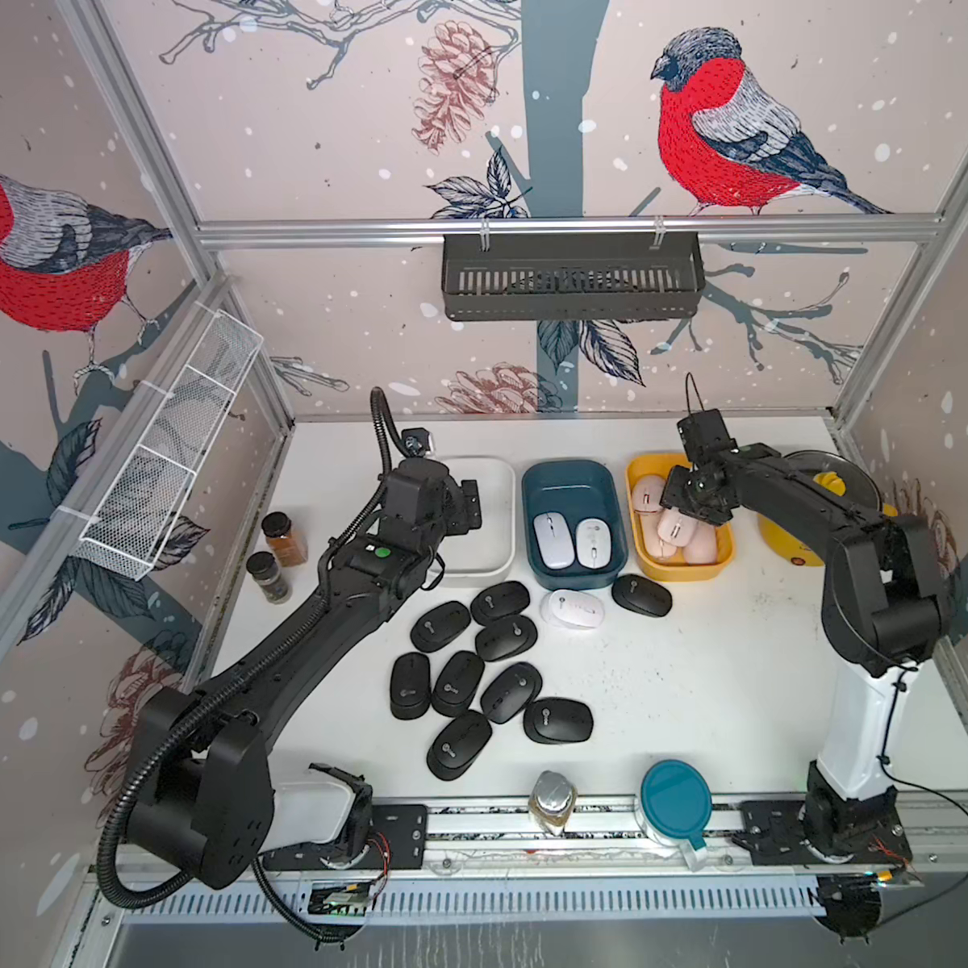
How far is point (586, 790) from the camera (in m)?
0.79
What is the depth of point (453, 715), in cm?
83.8
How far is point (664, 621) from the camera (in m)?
0.94
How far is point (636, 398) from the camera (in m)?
1.26
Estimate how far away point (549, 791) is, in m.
0.68
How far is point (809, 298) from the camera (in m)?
1.07
